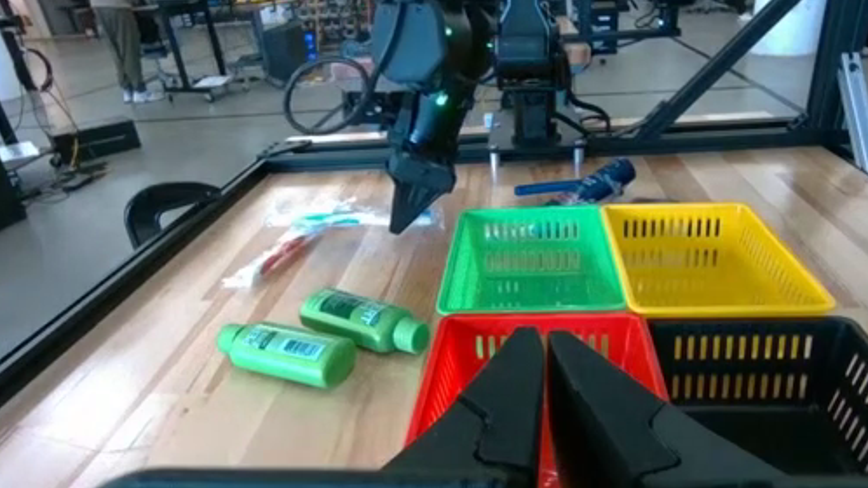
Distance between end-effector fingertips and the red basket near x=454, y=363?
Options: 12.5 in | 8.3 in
8.3 in
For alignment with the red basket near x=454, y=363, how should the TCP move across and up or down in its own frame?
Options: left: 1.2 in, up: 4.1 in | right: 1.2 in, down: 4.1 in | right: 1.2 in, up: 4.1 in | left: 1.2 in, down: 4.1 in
left: 1.2 in, down: 4.1 in
